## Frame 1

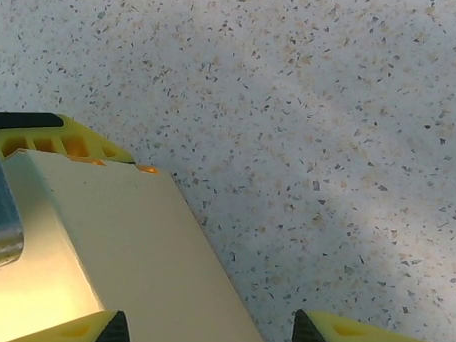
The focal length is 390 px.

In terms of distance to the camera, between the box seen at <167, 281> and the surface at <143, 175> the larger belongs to the surface at <143, 175>.
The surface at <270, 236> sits 18.6cm from the camera.
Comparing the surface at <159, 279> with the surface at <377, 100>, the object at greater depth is the surface at <377, 100>.
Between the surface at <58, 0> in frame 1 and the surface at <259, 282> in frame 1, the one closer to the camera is the surface at <259, 282> in frame 1.
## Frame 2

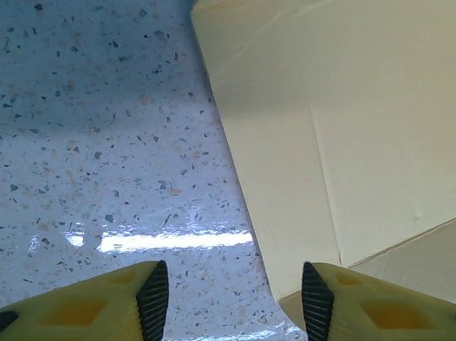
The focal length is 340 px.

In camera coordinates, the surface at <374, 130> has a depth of 16.2cm.
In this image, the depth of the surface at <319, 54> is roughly 14.4cm.
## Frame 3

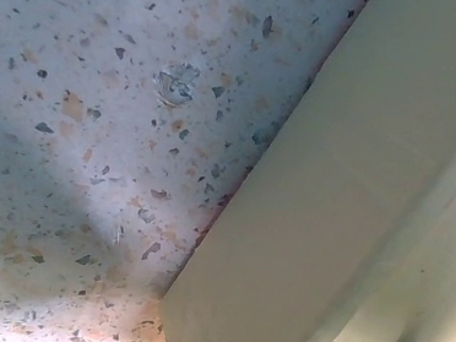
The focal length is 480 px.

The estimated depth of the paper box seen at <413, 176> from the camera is 6.8cm.
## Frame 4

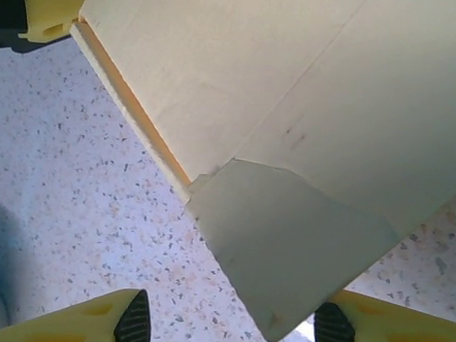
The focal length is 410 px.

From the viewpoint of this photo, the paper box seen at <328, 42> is 8.6cm away.
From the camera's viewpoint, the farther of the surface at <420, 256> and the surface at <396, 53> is the surface at <420, 256>.
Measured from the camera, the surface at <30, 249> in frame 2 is 14.5cm away.
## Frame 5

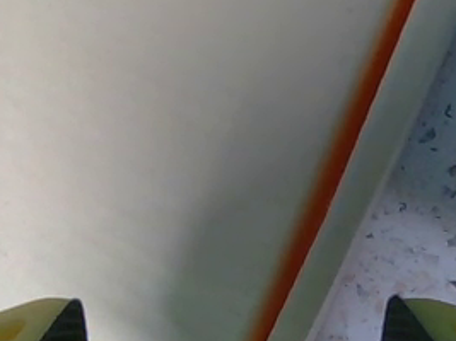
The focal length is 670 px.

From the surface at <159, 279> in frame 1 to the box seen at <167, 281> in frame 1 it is 0.5cm.
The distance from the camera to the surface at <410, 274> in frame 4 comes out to 11.6cm.
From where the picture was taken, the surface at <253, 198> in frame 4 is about 9.7cm away.
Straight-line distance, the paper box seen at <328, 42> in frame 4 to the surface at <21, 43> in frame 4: 13.8cm.
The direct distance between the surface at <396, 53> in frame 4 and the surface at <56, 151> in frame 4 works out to 22.1cm.
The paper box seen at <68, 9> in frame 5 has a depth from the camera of 10.8cm.
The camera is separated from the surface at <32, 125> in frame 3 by 8.3cm.
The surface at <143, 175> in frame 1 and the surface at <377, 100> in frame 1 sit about 11.0cm from each other.
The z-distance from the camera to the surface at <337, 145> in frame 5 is 9.5cm.
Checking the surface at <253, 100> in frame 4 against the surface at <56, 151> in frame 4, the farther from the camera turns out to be the surface at <56, 151> in frame 4.
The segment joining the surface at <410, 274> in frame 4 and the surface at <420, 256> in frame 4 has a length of 0.6cm.
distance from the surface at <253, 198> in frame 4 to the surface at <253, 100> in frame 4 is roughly 2.4cm
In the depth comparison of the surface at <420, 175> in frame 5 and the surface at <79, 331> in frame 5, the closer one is the surface at <79, 331> in frame 5.
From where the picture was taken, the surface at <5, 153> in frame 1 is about 12.9cm away.
